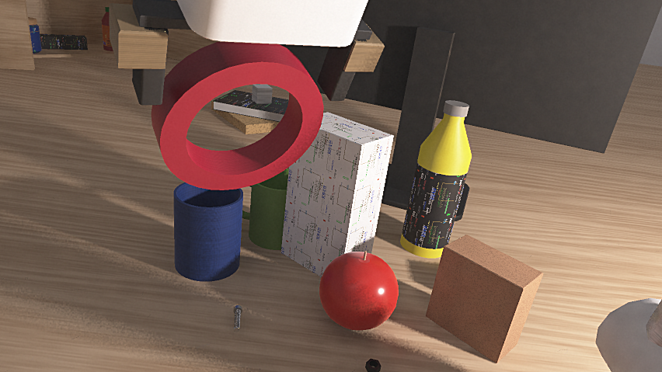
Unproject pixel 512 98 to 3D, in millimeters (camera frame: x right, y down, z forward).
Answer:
(284, -137, 748)

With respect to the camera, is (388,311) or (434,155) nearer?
(388,311)

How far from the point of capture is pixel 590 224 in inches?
32.76

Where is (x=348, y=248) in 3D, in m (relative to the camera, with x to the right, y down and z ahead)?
(0.020, 0.072, 0.555)

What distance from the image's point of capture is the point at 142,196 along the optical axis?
2.369ft

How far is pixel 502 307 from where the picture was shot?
1.546ft

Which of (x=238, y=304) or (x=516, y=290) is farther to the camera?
(x=238, y=304)

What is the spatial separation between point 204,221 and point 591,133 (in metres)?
0.585

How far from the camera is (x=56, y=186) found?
717 millimetres

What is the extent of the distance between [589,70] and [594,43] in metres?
0.037

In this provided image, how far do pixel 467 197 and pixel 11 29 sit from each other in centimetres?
120.2

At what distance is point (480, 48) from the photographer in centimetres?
73.9

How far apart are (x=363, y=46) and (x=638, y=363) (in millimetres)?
292

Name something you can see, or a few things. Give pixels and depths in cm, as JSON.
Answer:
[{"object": "book", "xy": [250, 107], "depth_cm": 107.5}, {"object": "monitor", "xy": [499, 67], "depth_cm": 73.9}, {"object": "mug", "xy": [207, 232], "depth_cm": 52.6}, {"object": "nut", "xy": [374, 364], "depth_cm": 46.4}]

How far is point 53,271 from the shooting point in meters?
0.536

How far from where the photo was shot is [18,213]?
636 millimetres

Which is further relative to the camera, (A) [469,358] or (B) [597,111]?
(B) [597,111]

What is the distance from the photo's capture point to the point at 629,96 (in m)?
2.096
